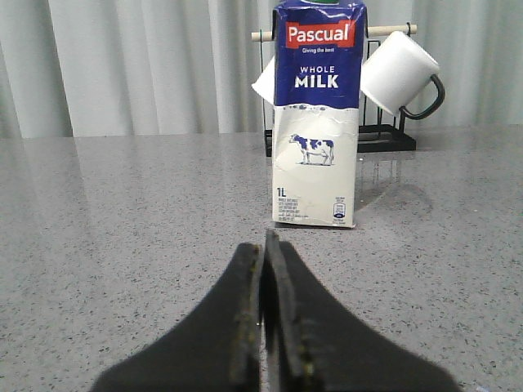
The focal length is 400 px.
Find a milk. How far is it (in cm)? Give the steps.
Position in the image: (319, 37)
Edges: (274, 110), (357, 114)
Size in the image = √((357 - 274)² + (114 - 110)²) = 83 px
True size ≈ 6.8 cm
Distance from the camera = focal length · true size / size in the image = 400 · 6.8 / 83 = 32.8 cm
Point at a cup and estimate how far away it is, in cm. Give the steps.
Position in the image: (400, 69)
Edges: (373, 53), (437, 109)
Size in the image = √((437 - 373)² + (109 - 53)²) = 85 px
True size ≈ 11.7 cm
Distance from the camera = focal length · true size / size in the image = 400 · 11.7 / 85 = 55.1 cm
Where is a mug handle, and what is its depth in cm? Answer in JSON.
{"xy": [440, 98], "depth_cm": 54.5}
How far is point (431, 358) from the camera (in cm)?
21.9
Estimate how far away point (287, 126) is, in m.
0.345
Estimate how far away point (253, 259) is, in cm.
10.6
